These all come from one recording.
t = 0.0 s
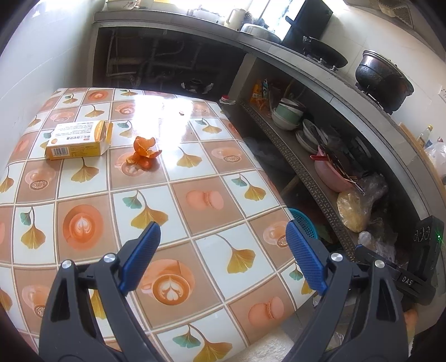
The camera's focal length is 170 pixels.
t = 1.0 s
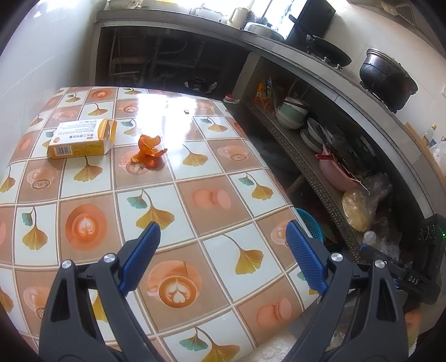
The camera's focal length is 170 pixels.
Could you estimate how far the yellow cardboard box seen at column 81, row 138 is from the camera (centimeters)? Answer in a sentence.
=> It's roughly 21.4 centimetres from the lens.
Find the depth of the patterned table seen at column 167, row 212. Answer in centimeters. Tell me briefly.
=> 23.2 centimetres, roughly.
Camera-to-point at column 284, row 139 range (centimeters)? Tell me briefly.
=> Roughly 78.1 centimetres from the viewpoint.
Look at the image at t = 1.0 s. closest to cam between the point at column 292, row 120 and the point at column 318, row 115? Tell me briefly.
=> The point at column 292, row 120.
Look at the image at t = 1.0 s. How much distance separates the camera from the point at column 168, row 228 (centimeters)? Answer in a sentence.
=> I'd say 21.6 centimetres.
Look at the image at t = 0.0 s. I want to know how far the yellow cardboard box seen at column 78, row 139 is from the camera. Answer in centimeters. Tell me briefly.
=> 21.6 centimetres or so.
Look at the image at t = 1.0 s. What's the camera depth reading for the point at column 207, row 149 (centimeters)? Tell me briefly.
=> Maybe 35.1 centimetres.
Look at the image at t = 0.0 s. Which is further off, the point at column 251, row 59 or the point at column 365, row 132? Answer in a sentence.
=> The point at column 251, row 59 is deeper.
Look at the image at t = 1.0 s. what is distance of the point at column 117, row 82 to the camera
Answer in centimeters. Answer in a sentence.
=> It's roughly 117.8 centimetres from the lens.
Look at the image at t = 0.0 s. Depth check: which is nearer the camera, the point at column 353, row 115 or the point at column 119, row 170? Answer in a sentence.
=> The point at column 119, row 170 is closer to the camera.
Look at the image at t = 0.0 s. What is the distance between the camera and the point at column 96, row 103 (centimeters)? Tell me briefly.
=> Roughly 34.0 centimetres.
